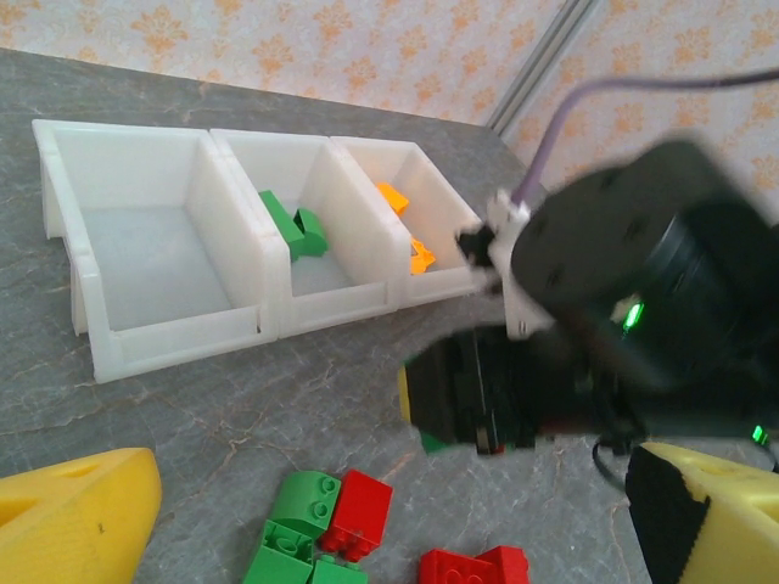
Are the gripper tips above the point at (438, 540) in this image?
Yes
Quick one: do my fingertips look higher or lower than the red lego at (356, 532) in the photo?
Higher
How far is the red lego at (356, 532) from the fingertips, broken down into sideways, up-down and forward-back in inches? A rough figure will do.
Left 1 in, down 7 in, forward 5 in
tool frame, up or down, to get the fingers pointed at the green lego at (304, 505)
Down
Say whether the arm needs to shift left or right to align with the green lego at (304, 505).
Left
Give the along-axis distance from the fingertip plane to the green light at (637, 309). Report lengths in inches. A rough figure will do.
About 2 in
